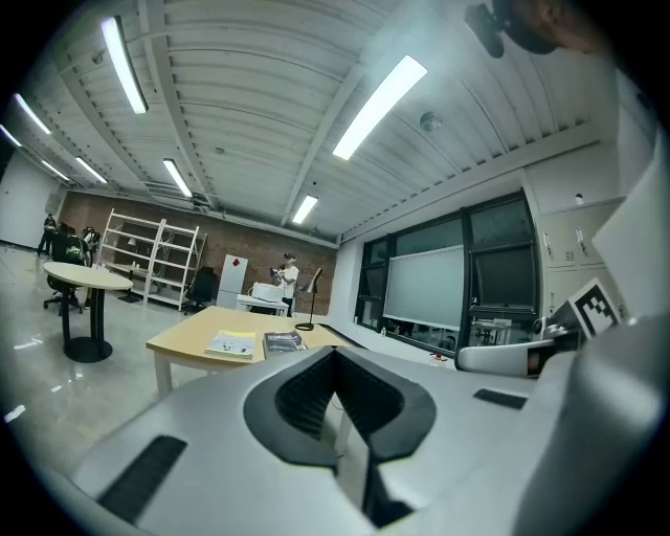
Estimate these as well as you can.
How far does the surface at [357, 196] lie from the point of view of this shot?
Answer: 279.3 centimetres, roughly.
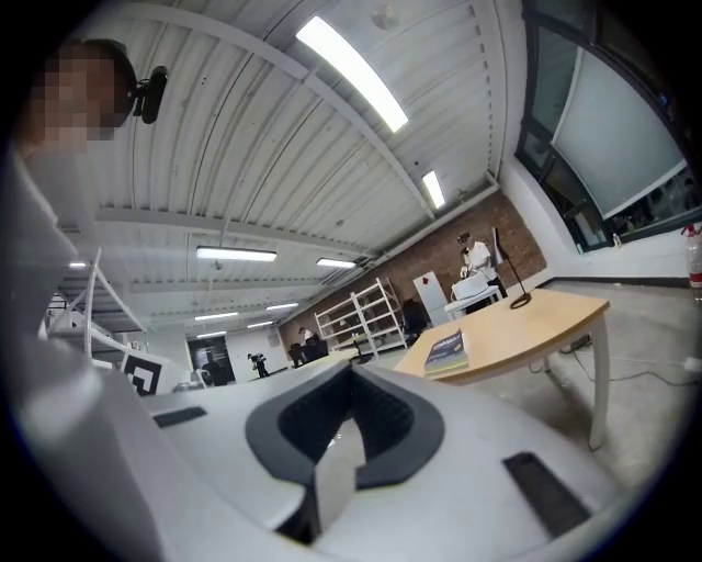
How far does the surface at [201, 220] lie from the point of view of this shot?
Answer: 161.2 centimetres, roughly.
